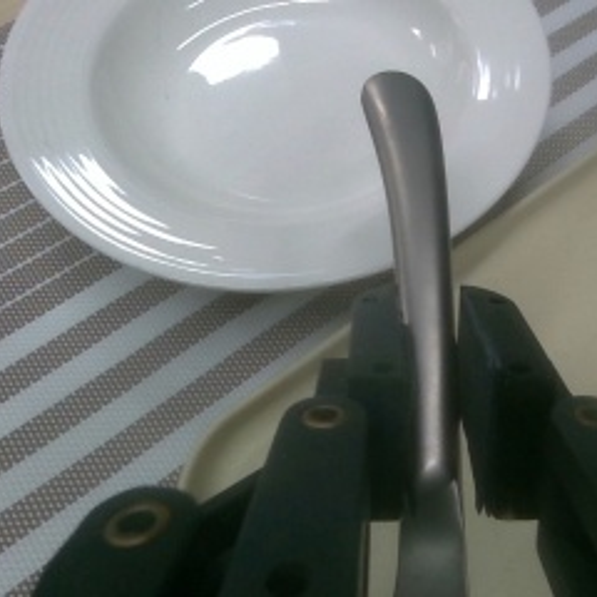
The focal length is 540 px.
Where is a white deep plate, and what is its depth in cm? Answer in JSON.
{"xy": [185, 125], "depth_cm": 22.8}
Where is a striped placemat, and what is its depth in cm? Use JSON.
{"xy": [50, 366], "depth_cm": 19.0}
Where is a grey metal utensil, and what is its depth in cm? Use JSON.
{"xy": [399, 103], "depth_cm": 12.0}
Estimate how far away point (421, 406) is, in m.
0.09
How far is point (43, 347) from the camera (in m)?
0.19
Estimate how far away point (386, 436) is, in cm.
7.8
